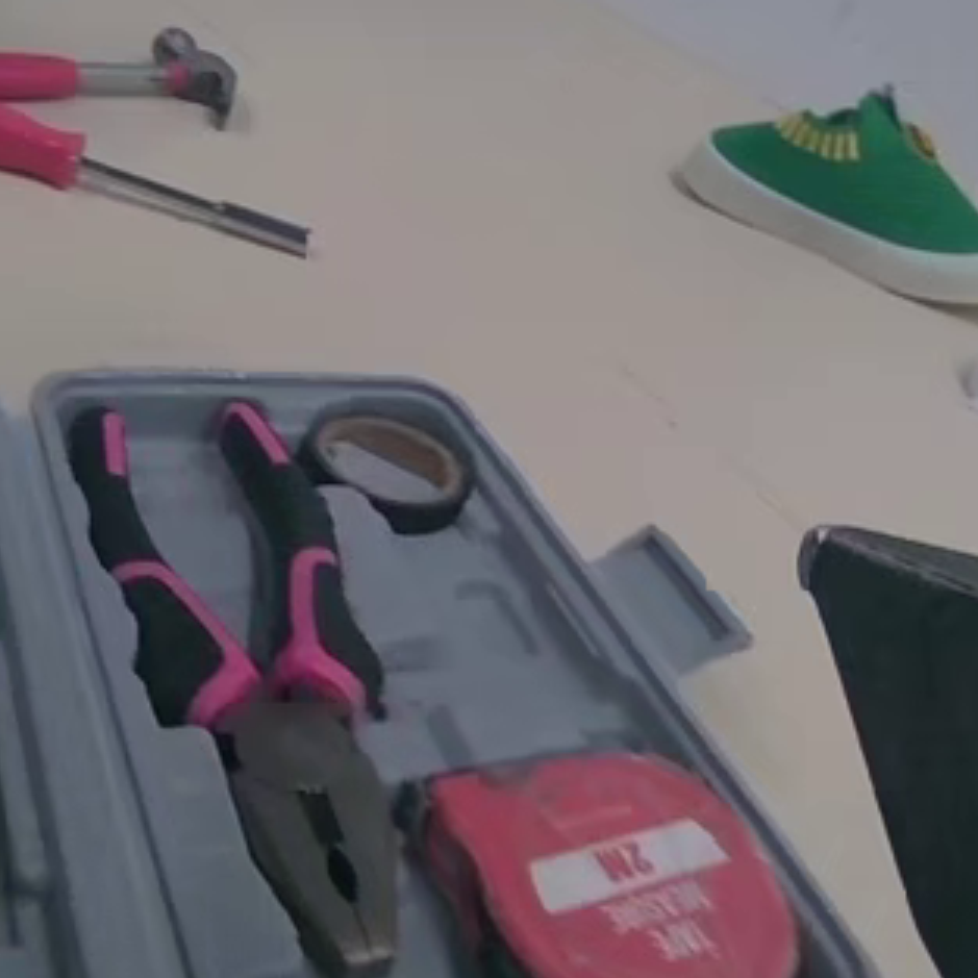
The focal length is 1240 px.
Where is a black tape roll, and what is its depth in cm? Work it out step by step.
Pixel: (357, 448)
Edges: (317, 423), (459, 508)
Span in the image = √((459 - 317)² + (508 - 423)²) = 165 px
True span ≈ 4.5 cm
Distance from the camera = focal length · true span / span in the image = 1240 · 4.5 / 165 = 33.8 cm
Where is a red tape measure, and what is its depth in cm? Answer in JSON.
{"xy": [623, 907], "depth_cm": 21.1}
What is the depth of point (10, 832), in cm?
20.3
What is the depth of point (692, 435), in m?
0.41
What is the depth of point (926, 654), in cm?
8.1
